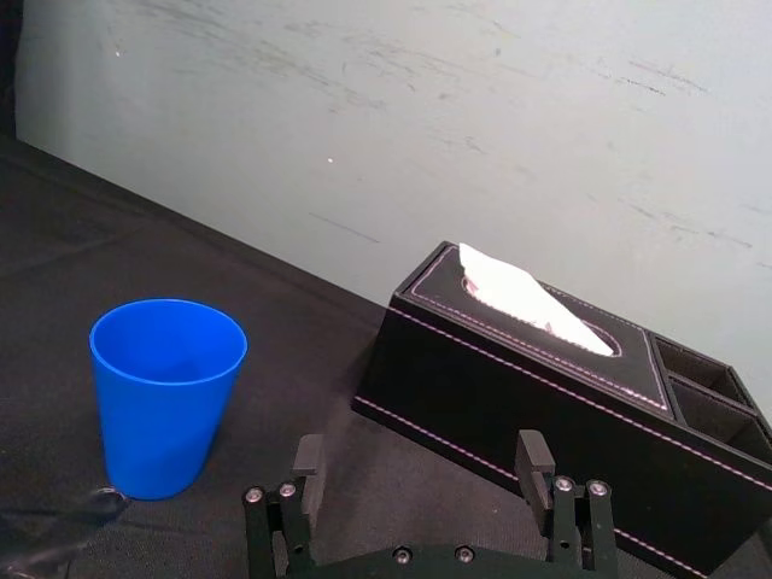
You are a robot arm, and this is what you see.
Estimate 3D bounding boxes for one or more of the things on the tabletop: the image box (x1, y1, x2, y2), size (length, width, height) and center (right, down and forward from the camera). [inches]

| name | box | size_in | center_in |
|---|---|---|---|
| blue plastic cup | [89, 299, 247, 499] | [2.4, 2.4, 3.3] | [-4.1, 2.2, 8.9] |

